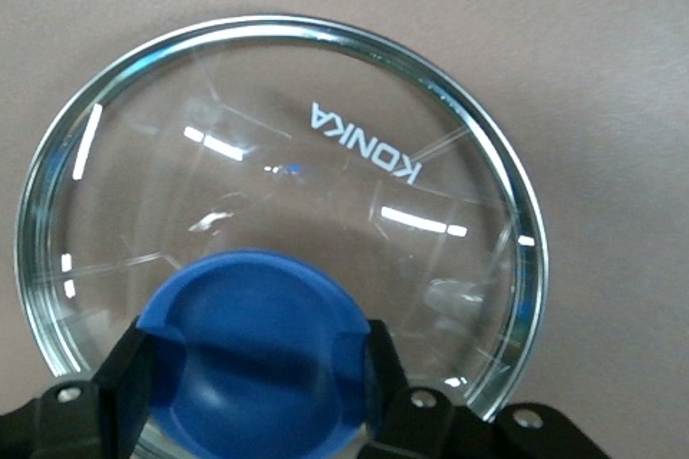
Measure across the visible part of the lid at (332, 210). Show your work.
Physical span ~ 16.7 cm
Edges: (28, 180), (543, 232)
Apparent span = sqrt((543 - 28)**2 + (232 - 180)**2) = 518 px
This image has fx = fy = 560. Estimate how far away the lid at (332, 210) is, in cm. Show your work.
Depth = focal length * physical span / apparent span = 560 * 16.7 / 518 = 18.1 cm
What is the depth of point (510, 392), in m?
0.182
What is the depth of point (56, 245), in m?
0.188
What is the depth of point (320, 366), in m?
0.139
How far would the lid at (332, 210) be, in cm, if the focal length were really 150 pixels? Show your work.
Depth = focal length * physical span / apparent span = 150 * 16.7 / 518 = 4.8 cm
